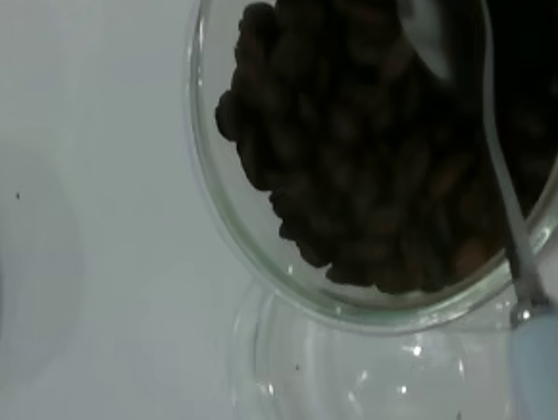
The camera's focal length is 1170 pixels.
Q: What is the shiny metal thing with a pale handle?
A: It looks like a spoon.
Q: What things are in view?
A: A glass bowl of dark brown pieces, a spoon with a pale handle, and another clear dish are on a white surface.
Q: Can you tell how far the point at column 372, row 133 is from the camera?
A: I'd estimate 8.6 in.
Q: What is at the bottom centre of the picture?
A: A clear, round dish
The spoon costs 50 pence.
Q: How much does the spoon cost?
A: 50 pence
